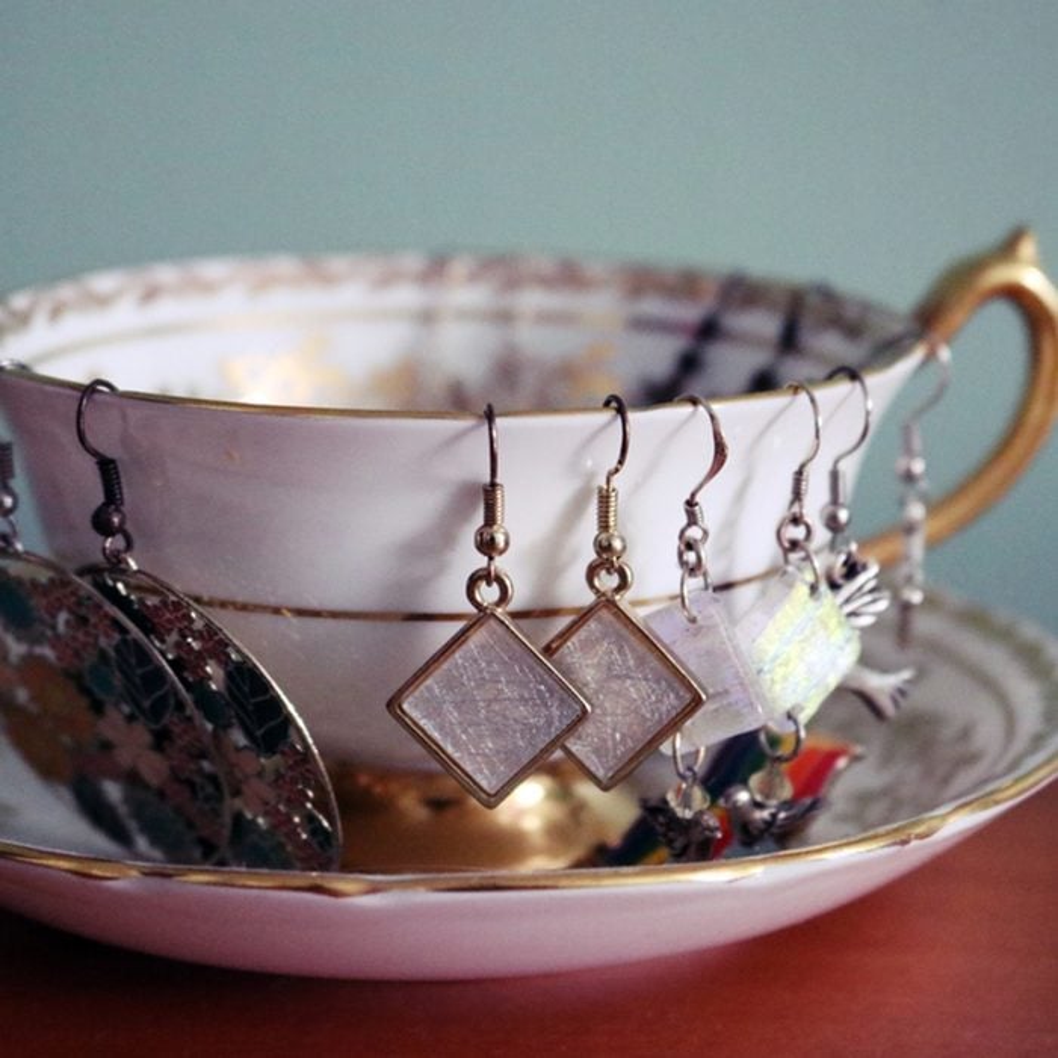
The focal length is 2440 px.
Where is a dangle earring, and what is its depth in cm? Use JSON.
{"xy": [222, 702], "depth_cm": 25.7}
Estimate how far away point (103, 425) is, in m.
0.253
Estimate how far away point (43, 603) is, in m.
0.268
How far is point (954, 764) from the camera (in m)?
0.295
